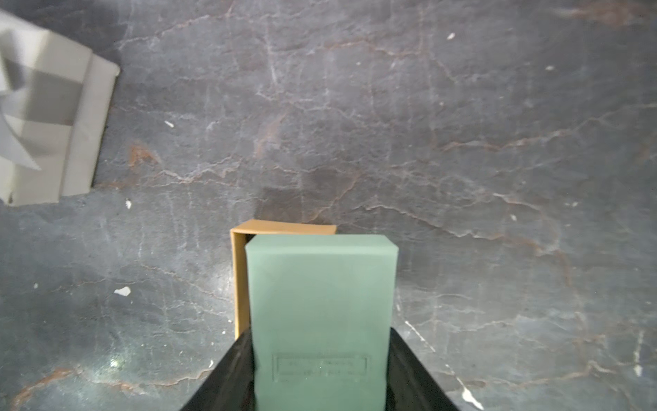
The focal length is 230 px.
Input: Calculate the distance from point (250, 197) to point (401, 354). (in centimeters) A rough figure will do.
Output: 10 cm or so.
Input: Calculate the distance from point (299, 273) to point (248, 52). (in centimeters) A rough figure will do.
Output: 11 cm or so.
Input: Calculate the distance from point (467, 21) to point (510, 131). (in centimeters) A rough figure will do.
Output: 5 cm or so.
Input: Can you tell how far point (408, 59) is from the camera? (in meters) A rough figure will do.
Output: Its depth is about 0.11 m.
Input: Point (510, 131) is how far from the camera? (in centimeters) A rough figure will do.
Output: It's roughly 12 cm from the lens.
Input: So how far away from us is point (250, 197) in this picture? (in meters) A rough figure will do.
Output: About 0.13 m from the camera.
